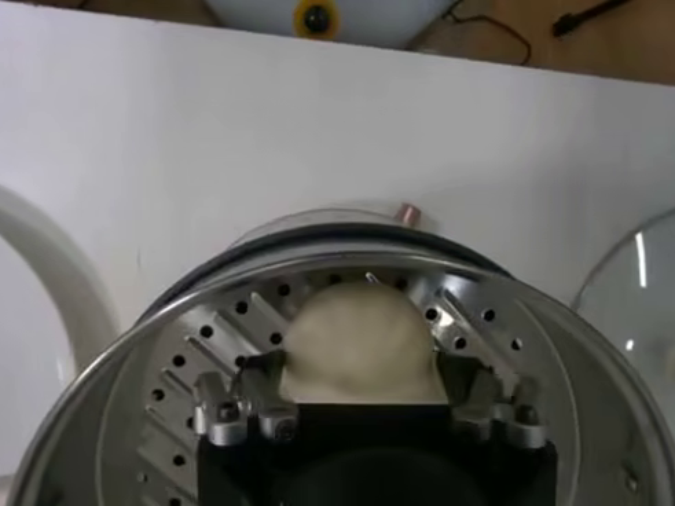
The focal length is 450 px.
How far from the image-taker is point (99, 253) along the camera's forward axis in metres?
0.368

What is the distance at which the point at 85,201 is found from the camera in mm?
360

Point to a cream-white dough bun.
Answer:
[358,341]

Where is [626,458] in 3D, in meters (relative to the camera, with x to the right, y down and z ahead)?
(0.159, 0.113, 0.243)

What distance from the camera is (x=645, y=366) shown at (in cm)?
43.2

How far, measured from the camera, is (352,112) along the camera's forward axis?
1.199 feet

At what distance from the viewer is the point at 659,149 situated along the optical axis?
39.2 centimetres

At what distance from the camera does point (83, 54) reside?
0.340 meters

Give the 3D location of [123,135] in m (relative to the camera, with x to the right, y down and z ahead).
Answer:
(-0.168, -0.092, 0.353)

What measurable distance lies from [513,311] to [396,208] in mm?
152

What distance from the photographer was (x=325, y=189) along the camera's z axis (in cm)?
37.4

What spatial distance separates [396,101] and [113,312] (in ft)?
0.966

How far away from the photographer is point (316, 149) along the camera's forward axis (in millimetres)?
368

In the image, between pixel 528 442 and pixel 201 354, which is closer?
pixel 528 442

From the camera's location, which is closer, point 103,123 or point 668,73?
point 103,123

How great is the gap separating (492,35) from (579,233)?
78.5 cm

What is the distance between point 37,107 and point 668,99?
0.519 metres

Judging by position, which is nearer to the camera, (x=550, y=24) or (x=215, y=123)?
(x=215, y=123)
